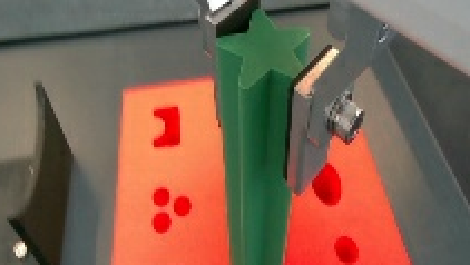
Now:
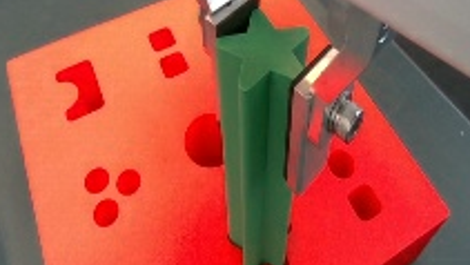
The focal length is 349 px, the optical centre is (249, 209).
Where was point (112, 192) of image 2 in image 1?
[169, 209]
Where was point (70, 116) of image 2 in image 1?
[155, 144]
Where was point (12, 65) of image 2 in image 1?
[126, 94]
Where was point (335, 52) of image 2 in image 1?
on the gripper
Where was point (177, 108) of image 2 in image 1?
hidden
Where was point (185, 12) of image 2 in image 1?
hidden
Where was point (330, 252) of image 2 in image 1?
out of view
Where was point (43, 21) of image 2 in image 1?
[157, 62]
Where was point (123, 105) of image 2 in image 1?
[193, 148]
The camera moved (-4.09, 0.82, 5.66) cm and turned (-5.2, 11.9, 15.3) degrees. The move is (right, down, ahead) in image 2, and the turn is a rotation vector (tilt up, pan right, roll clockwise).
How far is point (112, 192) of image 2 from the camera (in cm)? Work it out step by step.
Match in image 1: (169, 209)
Lens distortion: small
With the camera's turn undone = (169, 209) rotated by (5.2, -11.9, -15.3) degrees = (87, 209)
Parallax in x = 87 - 112 = -25 px
Pixels from centre = 87 - 249 = -162 px
Depth = (focal length · move right - pixels from centre · move ahead) / parallax = (349 · (-4.09) - (-162) · 5.66) / (-25) = (-1427.41 - (-916.92)) / (-25) = -510.49 / (-25) = 20.4 cm
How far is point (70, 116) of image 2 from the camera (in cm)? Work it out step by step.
Match in image 1: (155, 144)
Lens distortion: small, but non-square pixels can throw off triangulation
Depth by eye ≈ 24.1 cm
